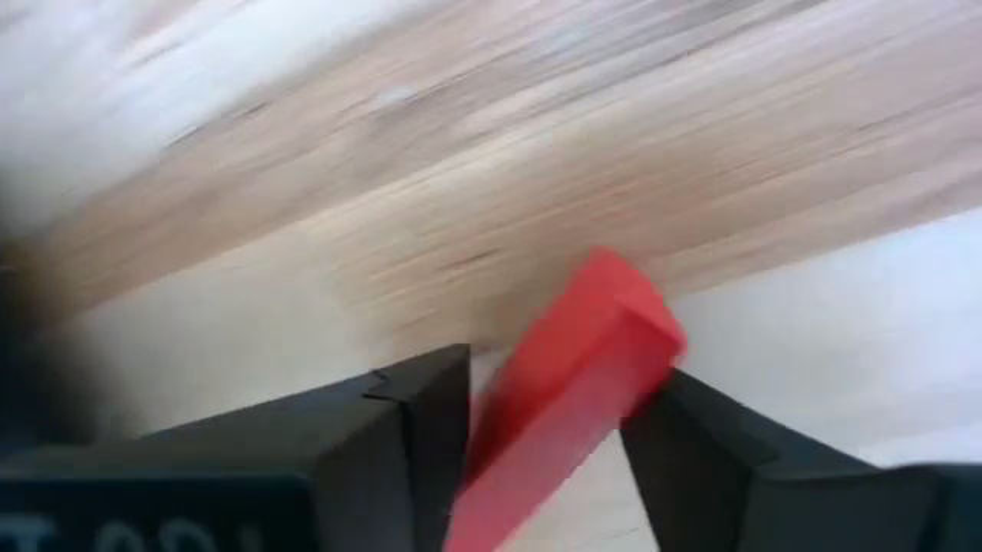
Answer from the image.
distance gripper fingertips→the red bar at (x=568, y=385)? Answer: Distance is 2.9 centimetres.
